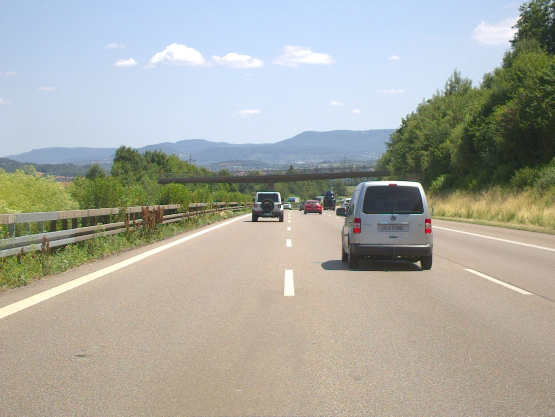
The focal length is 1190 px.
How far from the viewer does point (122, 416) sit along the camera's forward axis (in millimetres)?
8125

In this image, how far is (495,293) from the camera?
60.6ft

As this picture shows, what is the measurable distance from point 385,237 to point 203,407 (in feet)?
47.6

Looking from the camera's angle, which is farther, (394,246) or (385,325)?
(394,246)

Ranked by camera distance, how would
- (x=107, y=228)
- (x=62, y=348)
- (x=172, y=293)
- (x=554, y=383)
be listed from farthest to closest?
(x=107, y=228) → (x=172, y=293) → (x=62, y=348) → (x=554, y=383)

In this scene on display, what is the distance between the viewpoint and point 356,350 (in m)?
11.6

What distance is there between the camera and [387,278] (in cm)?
2131

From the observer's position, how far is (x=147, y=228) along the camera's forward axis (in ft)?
122

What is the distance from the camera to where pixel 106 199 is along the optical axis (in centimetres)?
3389

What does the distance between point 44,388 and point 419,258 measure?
14754 mm

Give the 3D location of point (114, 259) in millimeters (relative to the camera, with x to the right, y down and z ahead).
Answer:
(-3649, 1142, 26625)

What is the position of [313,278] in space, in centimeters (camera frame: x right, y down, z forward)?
(64, 123, 2106)

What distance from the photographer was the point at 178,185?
174 feet

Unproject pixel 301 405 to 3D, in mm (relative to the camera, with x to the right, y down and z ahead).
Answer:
(173, 1416, 8618)

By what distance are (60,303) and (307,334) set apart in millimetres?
4674

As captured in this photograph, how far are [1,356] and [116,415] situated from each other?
128 inches

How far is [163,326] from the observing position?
1355 centimetres

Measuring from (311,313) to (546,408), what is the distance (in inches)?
265

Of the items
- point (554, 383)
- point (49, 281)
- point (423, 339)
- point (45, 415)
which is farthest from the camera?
point (49, 281)

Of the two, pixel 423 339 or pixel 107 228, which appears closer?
pixel 423 339

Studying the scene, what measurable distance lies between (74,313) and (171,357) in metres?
4.08

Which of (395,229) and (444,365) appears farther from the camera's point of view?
(395,229)

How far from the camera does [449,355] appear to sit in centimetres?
1132
